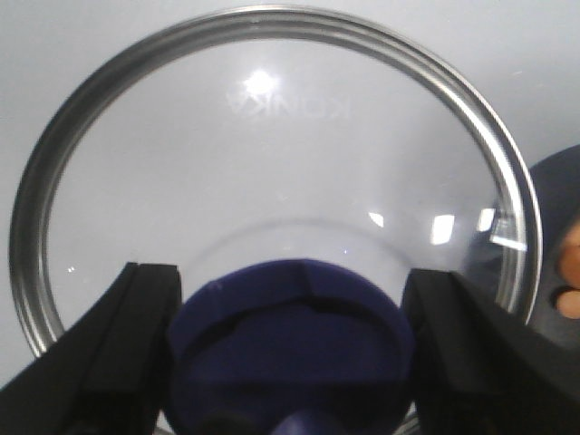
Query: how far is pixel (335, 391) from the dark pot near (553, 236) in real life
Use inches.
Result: 8.2 inches
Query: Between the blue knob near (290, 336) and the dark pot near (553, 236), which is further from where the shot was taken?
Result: The dark pot
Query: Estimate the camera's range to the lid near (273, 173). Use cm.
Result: 25.2 centimeters
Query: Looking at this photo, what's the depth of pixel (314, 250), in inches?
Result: 10.1 inches
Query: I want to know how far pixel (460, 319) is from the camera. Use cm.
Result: 9.6 centimeters
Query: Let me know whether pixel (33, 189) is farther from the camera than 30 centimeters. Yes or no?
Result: No
